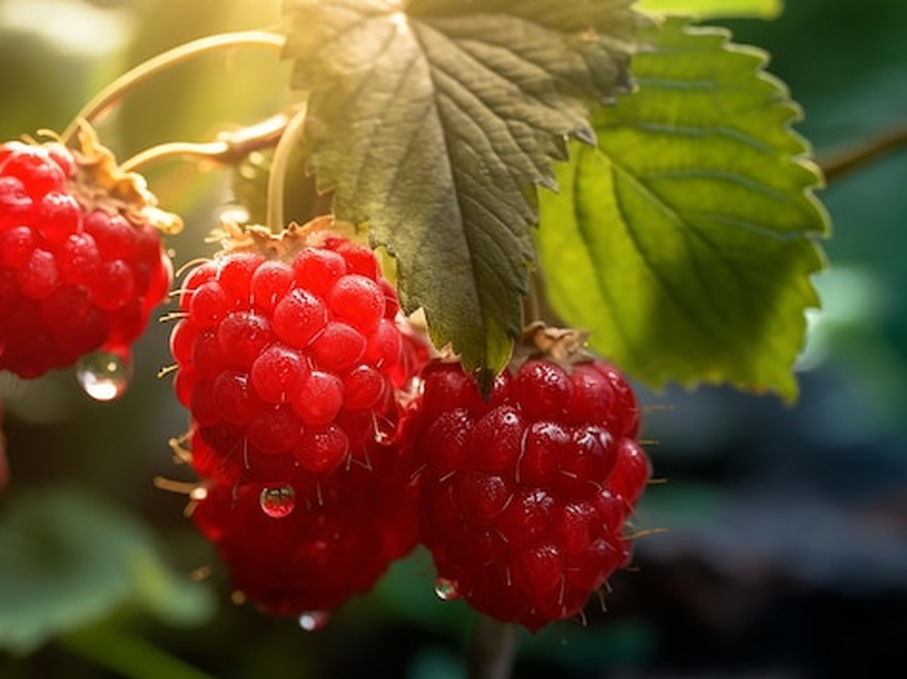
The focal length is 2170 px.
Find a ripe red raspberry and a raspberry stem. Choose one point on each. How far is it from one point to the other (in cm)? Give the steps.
Ripe red raspberry: pixel (529, 481), depth ≈ 17.6 cm
Raspberry stem: pixel (159, 67), depth ≈ 19.6 cm
Gap across the image ≈ 4.7 cm
Depth gap = 19.6 - 17.6 = 2.0 cm
Total distance = √(gap across the image² + depth gap²) = √(4.7² + 2.0²) = 5.1 cm
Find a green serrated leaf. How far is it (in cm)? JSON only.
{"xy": [440, 103], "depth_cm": 18.1}
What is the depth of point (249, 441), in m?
0.172
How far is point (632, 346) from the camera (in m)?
0.211
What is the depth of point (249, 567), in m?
0.193
